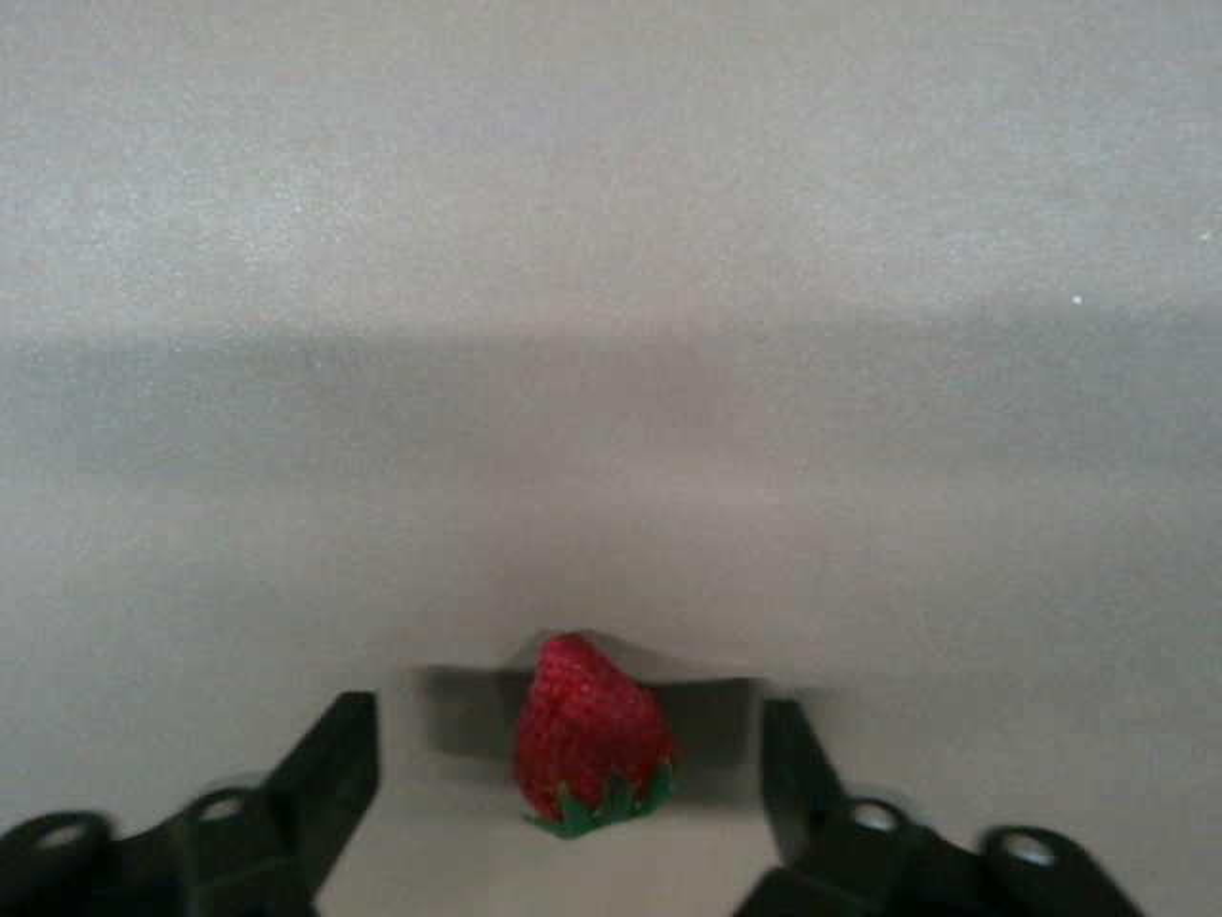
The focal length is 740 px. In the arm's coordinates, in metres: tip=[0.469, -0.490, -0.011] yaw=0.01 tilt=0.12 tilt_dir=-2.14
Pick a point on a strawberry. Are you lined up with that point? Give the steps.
Strawberry: pixel (596, 744)
Where the gripper would land: (570, 746)
Gap right in the image ~ 0.008 m
Gap up in the image ~ 0.016 m
Image right, in the arm's axes = (cos(yaw), sin(yaw)) = (cos(0.01), sin(0.01)) = (1.000, 0.010)
Image up, in the arm's axes = (-sin(yaw), cos(yaw)) = (-0.010, 1.000)
Move = gap right * image right + gap up * image up = 0.008 * (1.000, 0.010) + 0.016 * (-0.010, 1.000) = (0.008, 0.016) m
Goal = tip + move = (0.469, -0.490) + (0.008, 0.016) = (0.477, -0.474) m
Distance to move = sqrt(0.008**2 + 0.016**2) = 0.018 m
Lined up (within 0.02 m)? 0.018 < 0.02, so yes
